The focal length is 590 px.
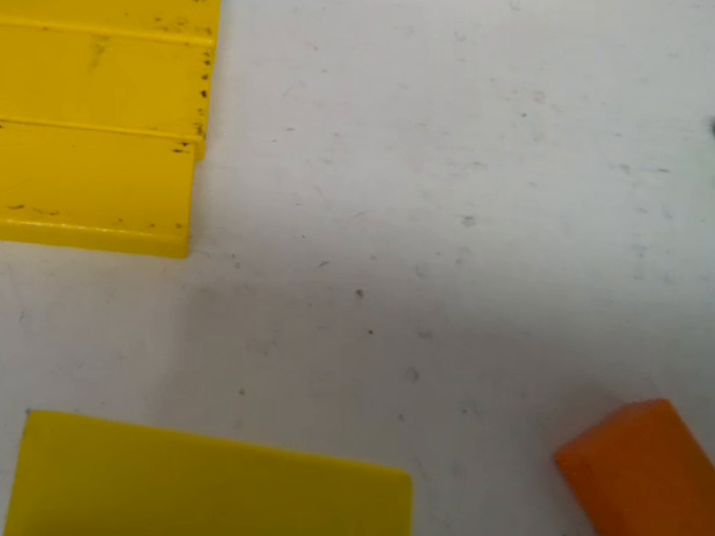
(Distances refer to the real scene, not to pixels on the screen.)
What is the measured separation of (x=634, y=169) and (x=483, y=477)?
4.14 inches

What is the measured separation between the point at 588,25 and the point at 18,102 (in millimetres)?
191

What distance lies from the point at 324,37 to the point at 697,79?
0.412 feet

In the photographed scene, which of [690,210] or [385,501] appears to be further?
[690,210]

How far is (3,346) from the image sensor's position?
0.142 meters

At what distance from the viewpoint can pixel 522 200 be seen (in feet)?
0.662

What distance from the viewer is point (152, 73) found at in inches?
6.35

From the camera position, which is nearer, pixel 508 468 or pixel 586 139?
pixel 508 468

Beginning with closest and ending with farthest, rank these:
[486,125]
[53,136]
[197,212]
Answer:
[53,136], [197,212], [486,125]

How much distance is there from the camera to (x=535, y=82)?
0.711 ft

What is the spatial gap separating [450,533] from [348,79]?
128 mm

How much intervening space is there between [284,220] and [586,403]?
95 millimetres

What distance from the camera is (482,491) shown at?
17.2 centimetres

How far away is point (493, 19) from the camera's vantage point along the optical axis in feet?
0.721

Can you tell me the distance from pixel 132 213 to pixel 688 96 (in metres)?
0.188

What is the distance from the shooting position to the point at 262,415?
0.521ft

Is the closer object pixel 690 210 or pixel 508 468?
pixel 508 468

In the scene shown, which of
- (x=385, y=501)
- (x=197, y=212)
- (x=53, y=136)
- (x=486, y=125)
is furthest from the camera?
(x=486, y=125)

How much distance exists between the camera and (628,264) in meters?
0.205

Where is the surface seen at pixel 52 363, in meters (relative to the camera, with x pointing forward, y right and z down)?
(0.144, -0.082, 0.024)

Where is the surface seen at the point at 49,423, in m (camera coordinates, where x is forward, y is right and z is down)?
(0.082, -0.047, 0.022)

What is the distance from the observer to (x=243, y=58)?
189 mm

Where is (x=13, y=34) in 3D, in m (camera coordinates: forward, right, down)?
(0.152, -0.100, -0.065)
